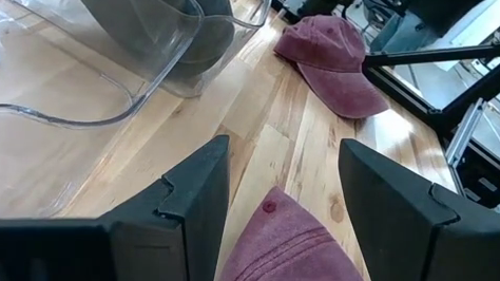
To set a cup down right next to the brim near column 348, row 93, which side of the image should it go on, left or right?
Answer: right
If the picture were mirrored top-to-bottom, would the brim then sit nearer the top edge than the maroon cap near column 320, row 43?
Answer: yes
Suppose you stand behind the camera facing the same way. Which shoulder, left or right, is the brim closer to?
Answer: right
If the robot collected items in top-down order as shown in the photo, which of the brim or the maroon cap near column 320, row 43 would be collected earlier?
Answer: the maroon cap
